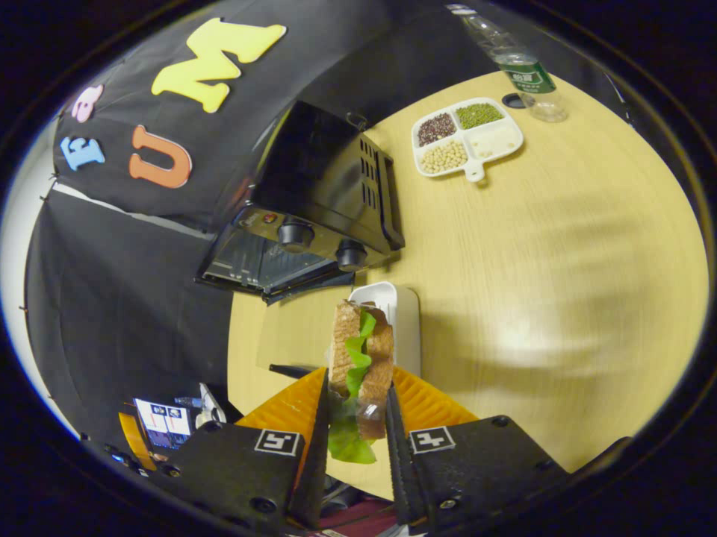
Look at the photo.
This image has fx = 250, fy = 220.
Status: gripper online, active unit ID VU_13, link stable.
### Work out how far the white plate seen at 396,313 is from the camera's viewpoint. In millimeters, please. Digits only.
206

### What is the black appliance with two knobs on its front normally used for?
Baking or toasting food

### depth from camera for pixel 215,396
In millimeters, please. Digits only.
881

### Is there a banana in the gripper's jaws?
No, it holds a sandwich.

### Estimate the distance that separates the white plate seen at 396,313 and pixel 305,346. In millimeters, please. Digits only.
224

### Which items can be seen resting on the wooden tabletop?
A black toaster oven, a divided white dish of beans and grains, a clear bottle with a green label, and a white container are on the table.

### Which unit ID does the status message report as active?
The active unit ID is VU_13.

